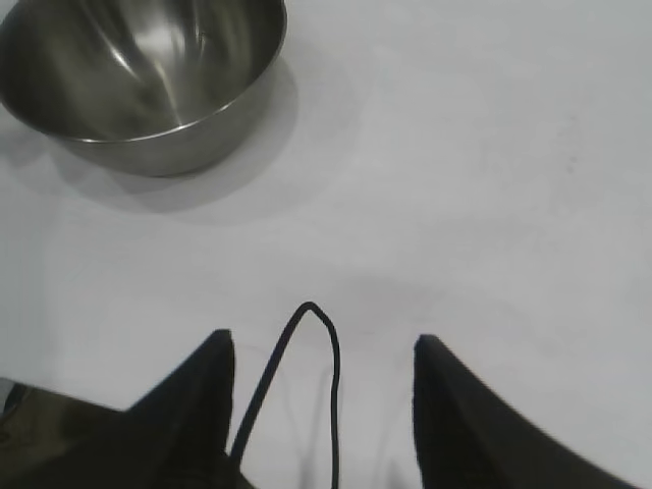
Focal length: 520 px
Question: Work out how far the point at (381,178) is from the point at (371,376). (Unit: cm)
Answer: 14.6 centimetres

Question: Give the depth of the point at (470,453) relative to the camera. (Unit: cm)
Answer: 8.3 centimetres

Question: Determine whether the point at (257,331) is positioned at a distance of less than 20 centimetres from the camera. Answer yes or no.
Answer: no

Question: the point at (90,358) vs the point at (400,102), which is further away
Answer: the point at (400,102)

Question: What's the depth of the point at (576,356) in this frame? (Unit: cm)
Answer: 31.0 centimetres

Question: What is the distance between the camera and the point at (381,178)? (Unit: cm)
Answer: 38.2 centimetres

